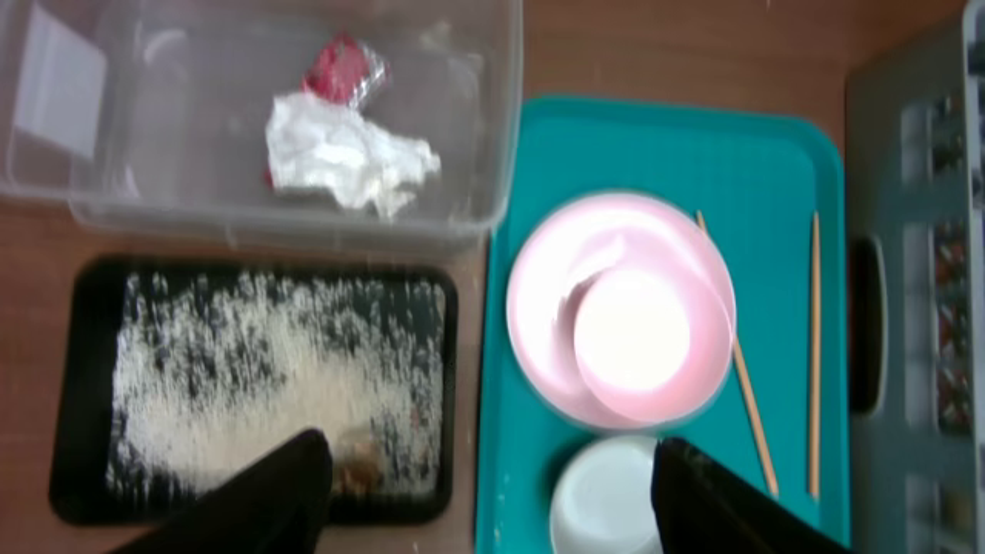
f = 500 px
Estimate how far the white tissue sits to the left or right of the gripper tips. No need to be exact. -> 115 millimeters to the left, roughly.
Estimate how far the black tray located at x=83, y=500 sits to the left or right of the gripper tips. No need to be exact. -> 301 millimeters to the left, roughly.
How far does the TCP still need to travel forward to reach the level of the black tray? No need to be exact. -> Approximately 182 millimeters.
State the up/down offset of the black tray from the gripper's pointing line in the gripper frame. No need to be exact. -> It's 235 millimeters down.
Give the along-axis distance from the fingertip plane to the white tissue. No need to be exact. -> About 295 millimeters along the axis.
